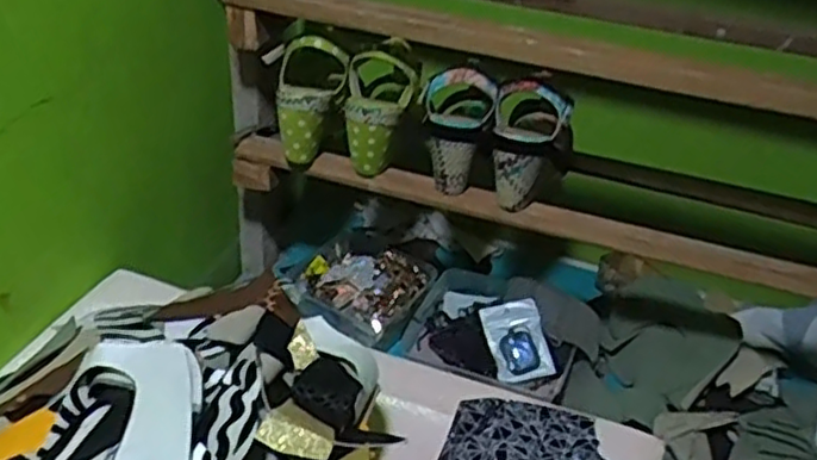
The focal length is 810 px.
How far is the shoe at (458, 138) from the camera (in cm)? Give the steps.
Edges: (479, 70), (435, 187)
True size across the view ≈ 13.9 cm
Size in the image = √((479 - 435)² + (187 - 70)²) = 125 px
Distance = focal length × true size / size in the image = 810 × 13.9 / 125 = 90.1 cm
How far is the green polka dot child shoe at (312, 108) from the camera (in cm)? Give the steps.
Edges: (323, 37), (288, 163)
True size across the view ≈ 15.0 cm
Size in the image = √((323 - 288)² + (163 - 37)²) = 131 px
Distance = focal length × true size / size in the image = 810 × 15.0 / 131 = 92.7 cm
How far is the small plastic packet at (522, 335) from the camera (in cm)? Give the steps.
Edges: (505, 302), (529, 381)
True size across the view ≈ 10.0 cm
Size in the image = √((529 - 505)² + (381 - 302)²) = 83 px
Distance = focal length × true size / size in the image = 810 × 10.0 / 83 = 97.6 cm
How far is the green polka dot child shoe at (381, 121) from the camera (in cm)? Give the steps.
Edges: (400, 59), (357, 174)
True size across the view ≈ 13.9 cm
Size in the image = √((400 - 357)² + (174 - 59)²) = 123 px
Distance = focal length × true size / size in the image = 810 × 13.9 / 123 = 91.5 cm
